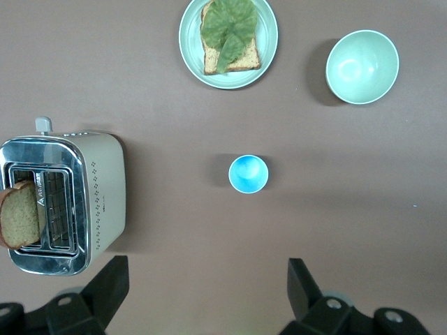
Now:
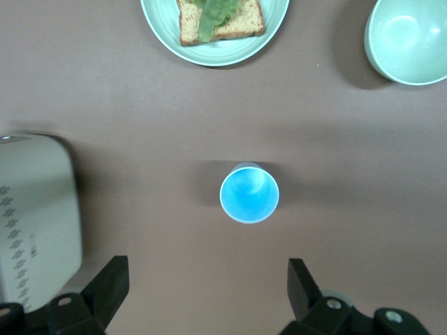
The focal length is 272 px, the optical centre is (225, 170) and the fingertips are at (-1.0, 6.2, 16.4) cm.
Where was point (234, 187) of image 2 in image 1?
[238, 168]
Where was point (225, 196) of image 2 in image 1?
[232, 175]
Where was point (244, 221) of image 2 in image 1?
[244, 192]
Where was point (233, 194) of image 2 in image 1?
[237, 173]
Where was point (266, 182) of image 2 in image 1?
[260, 166]
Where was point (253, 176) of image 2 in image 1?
[251, 161]
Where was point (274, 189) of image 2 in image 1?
[265, 170]
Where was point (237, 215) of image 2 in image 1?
[239, 187]
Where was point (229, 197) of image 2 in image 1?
[234, 175]
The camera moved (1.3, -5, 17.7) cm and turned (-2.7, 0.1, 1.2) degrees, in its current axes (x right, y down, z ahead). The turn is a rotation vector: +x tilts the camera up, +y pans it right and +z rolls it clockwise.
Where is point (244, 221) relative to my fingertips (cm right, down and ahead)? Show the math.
Same point in image 1: (244, 192)
Lens distortion: small
With the camera's turn undone = (244, 192) rotated by (2.7, -0.1, -1.2) degrees = (244, 179)
Disparity in y = 179 - 221 = -42 px
Pixels from centre = 179 - 170 = 9 px
Depth = (focal length × move down - pixels from centre × move ahead) / disparity = (272 × (-5) - 9 × 17.7) / (-42) = (-1360 - 159.3) / (-42) = -1519.3 / (-42) = 36.2 cm
Right of the camera = (x - centre x) × depth / focal length = (244 - 225) × 36.2 / 272 = 2.5 cm
Down from the camera = (y - centre y) × depth / focal length = (221 - 170) × 36.2 / 272 = 6.8 cm
Offset = (right, down, depth) - fingertips = (2.5, 6.8, 36.2) - (-1.0, 6.2, 16.4) = (3.5, 0.6, 19.8) cm
Between the fingers? no
